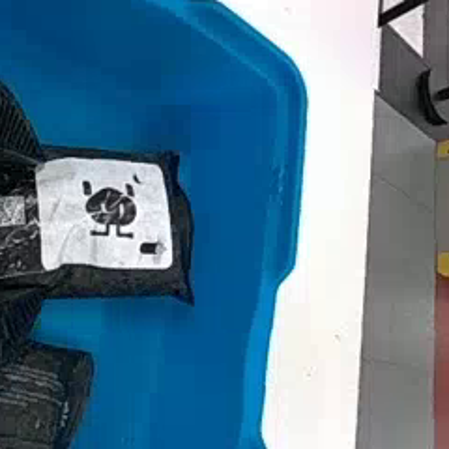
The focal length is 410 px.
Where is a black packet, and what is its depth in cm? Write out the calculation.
Position in the image: (70, 229)
Endpoints: (53, 296), (59, 147)
Apparent size = √((59 - 53)² + (296 - 147)²) = 149 px
Physical size ≈ 7.5 cm
Distance from the camera = focal length · physical size / apparent size = 410 · 7.5 / 149 = 20.6 cm
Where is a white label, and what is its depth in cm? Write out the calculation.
Position in the image: (103, 199)
Endpoints: (40, 213), (169, 213)
Apparent size = 169 - 40 = 129 px
Physical size ≈ 6.8 cm
Distance from the camera = focal length · physical size / apparent size = 410 · 6.8 / 129 = 21.6 cm
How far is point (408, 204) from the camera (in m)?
1.943
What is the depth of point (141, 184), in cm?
22.0
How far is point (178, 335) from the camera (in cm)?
22.9
